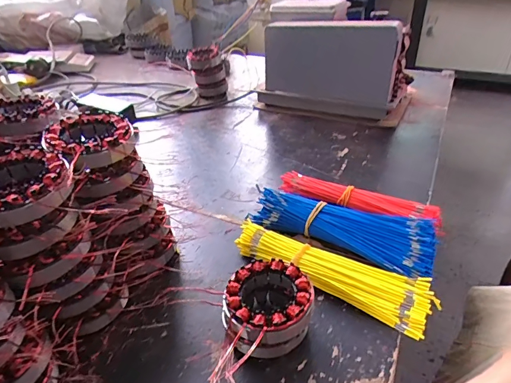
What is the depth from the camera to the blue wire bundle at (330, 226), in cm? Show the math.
Edge pixels: (246, 216), (436, 253)
Physical span parallel to the image plane ≈ 26.4 cm
Span in pixels = √((436 − 246)² + (253 − 216)²) = 194 px
Focal length ≈ 380 px
Distance = focal length × physical span ÷ span in pixels = 380 × 26.4 ÷ 194 = 51.7 cm
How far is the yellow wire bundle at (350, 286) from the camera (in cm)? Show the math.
Edge pixels: (244, 221), (431, 313)
Physical span parallel to the image plane ≈ 25.7 cm
Span in pixels = √((431 − 244)² + (313 − 221)²) = 208 px
Distance = focal length × physical span ÷ span in pixels = 380 × 25.7 ÷ 208 = 47.0 cm
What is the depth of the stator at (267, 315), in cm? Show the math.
Edge pixels: (267, 260), (267, 359)
Physical span parallel to the image plane ≈ 10.1 cm
Span in pixels = 359 − 260 = 99 px
Distance = focal length × physical span ÷ span in pixels = 380 × 10.1 ÷ 99 = 38.8 cm
